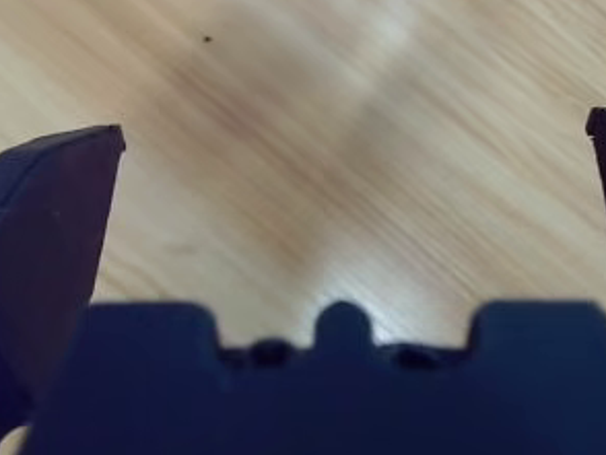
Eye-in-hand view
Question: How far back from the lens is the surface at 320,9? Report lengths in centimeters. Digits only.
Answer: 27

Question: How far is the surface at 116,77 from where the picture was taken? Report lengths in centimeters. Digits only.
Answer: 27

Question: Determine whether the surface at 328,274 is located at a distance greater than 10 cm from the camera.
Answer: yes

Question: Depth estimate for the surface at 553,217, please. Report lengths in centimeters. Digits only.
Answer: 27

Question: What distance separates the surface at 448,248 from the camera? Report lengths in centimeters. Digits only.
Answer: 27

